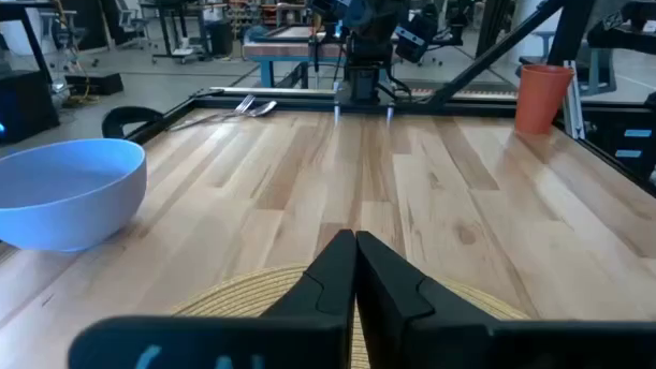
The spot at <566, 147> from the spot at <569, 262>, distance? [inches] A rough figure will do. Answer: 13 inches.
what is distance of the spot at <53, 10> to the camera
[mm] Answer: 4309 millimeters.
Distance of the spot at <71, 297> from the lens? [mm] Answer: 291 millimeters.
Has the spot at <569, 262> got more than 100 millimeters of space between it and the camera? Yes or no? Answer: Yes.
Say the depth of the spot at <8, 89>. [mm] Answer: 3031 millimeters.
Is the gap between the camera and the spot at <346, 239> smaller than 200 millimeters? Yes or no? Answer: Yes.
